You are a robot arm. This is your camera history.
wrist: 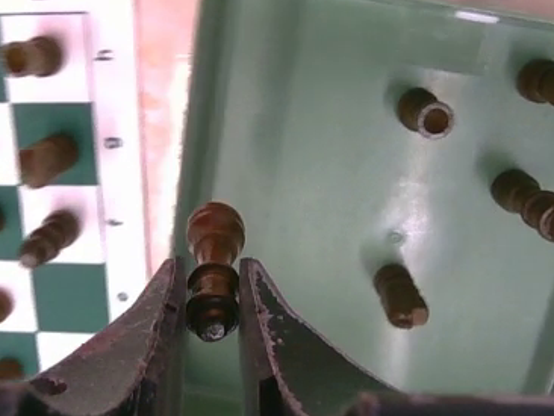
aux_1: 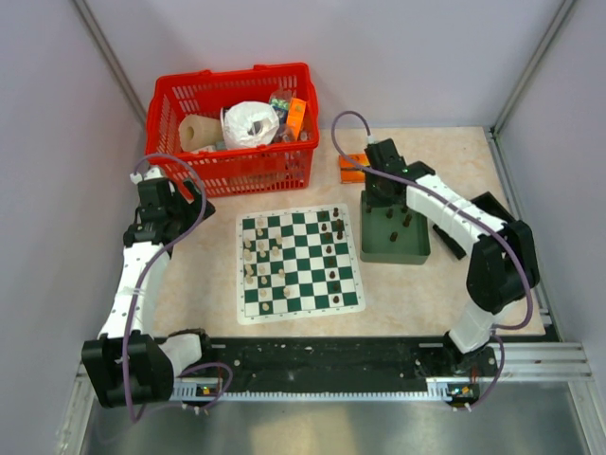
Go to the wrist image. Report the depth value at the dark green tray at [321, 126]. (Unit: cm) 25.1 centimeters
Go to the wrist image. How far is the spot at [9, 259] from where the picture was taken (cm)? 26.9 centimeters
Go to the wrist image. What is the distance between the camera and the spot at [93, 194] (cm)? 26.0 centimeters
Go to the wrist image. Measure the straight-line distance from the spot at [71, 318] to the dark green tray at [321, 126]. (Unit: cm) 14.8 centimeters
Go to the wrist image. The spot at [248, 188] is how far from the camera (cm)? 25.9 centimeters
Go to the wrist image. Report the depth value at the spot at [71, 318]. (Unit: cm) 27.8 centimeters
